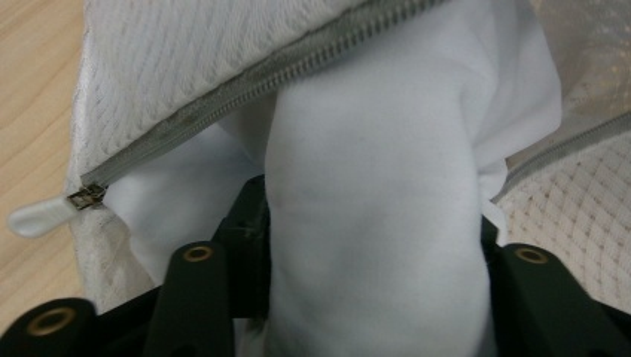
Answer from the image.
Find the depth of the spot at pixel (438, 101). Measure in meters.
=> Looks like 0.065 m.
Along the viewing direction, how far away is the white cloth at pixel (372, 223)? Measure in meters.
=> About 0.061 m from the camera.
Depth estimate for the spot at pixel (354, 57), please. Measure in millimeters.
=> 65 mm, roughly.
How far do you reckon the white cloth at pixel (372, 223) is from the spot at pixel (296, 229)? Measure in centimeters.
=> I get 1.6 cm.
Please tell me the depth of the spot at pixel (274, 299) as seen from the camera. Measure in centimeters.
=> The camera is 7.1 cm from the spot at pixel (274, 299).
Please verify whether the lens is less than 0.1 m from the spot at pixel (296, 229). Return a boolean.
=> True
